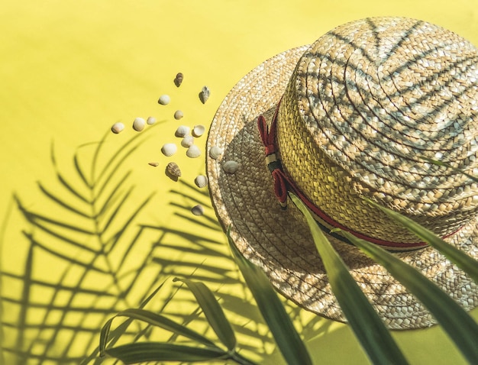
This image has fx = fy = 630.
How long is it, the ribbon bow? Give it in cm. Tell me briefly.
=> Physically, the ribbon bow is about 9cm in length.
